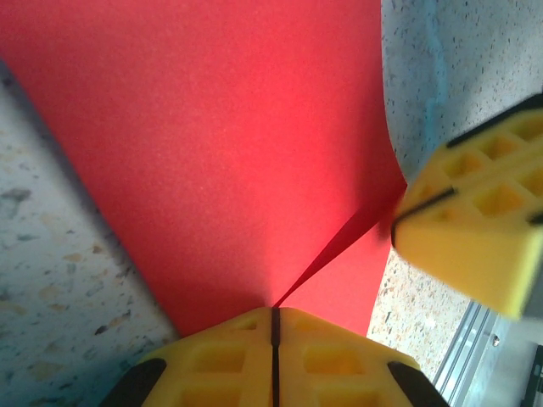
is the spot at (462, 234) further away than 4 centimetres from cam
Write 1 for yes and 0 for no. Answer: 1
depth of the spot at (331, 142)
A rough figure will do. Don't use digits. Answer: ten centimetres
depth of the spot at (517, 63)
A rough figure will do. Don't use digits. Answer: twenty-three centimetres
